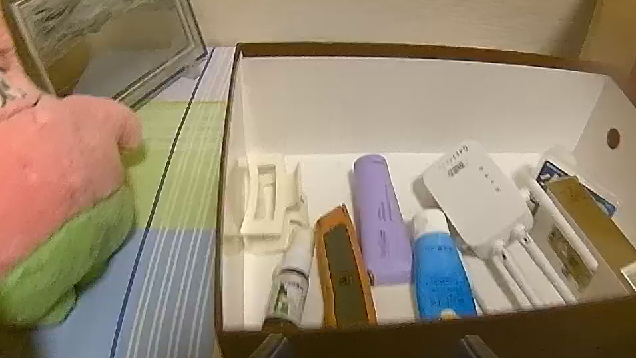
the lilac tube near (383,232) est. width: 3.4 cm
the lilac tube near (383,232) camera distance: 38.0 cm
